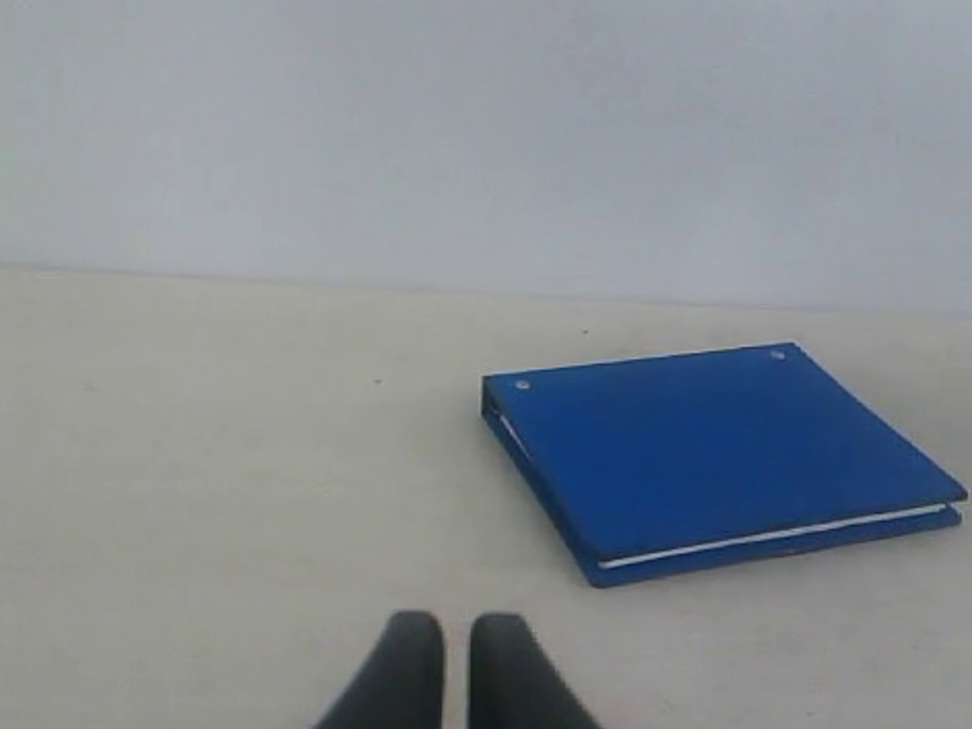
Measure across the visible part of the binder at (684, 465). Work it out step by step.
True span ≈ 19.2 cm
Opposite edges: (526, 482), (910, 441)
Apparent span = √((910 − 526)² + (482 − 441)²) = 386 px
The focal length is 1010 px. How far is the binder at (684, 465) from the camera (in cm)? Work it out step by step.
Distance = focal length × true span ÷ apparent span = 1010 × 19.2 ÷ 386 = 50.2 cm
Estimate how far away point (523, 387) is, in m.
0.539
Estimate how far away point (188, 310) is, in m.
0.653
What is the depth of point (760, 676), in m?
0.387
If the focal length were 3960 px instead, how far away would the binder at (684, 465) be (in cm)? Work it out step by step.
Distance = focal length × true span ÷ apparent span = 3960 × 19.2 ÷ 386 = 197.0 cm
